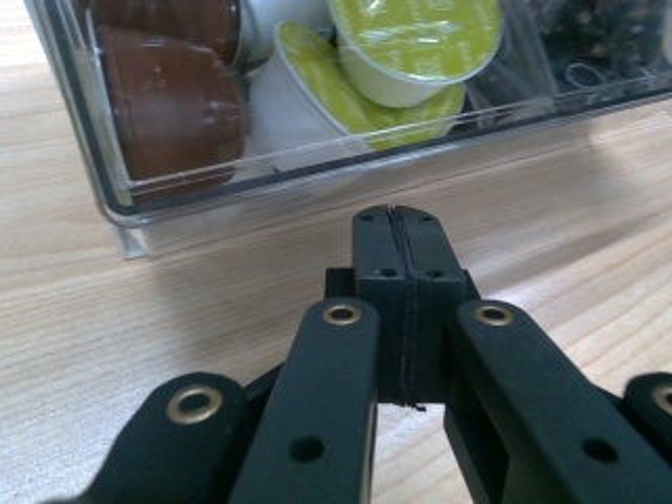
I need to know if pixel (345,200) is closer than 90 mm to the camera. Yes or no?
no
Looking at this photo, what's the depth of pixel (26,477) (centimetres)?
13.5 cm
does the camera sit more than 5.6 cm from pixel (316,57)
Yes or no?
yes
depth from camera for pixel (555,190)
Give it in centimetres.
23.5 cm
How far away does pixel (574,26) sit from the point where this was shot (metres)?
0.189 m
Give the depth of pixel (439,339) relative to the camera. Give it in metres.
0.088 m
